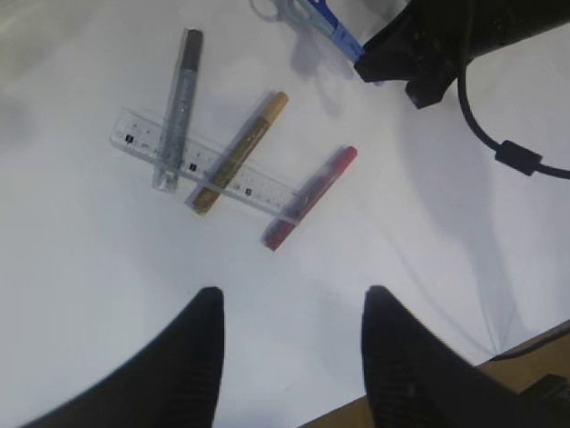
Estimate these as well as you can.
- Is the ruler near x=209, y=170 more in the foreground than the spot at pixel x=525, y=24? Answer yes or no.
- no
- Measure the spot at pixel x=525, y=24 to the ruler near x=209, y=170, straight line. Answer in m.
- approximately 0.237 m
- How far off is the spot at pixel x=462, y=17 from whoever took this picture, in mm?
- approximately 292 mm
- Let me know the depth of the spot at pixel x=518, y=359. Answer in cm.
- approximately 55.8 cm
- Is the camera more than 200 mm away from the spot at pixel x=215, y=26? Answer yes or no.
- yes
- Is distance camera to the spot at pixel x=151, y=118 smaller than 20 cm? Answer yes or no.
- no
